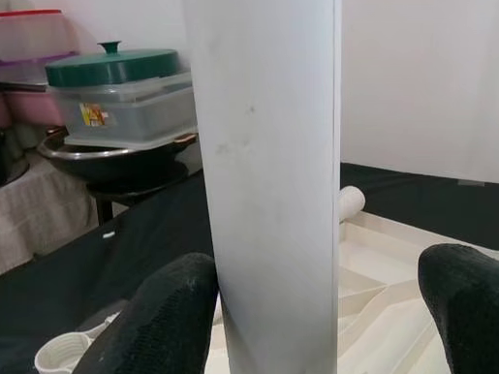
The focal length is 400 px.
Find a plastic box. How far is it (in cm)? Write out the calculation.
Pixel: (15, 36)
Endpoints: (26, 11), (29, 58)
Size in pixels = √((29 - 26)² + (58 - 11)²) = 47 px
True size ≈ 9.1 cm
Depth = focal length · true size / size in pixels = 400 · 9.1 / 47 = 77.4 cm
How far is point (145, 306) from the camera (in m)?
0.071
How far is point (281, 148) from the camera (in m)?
0.076
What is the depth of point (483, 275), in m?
0.077
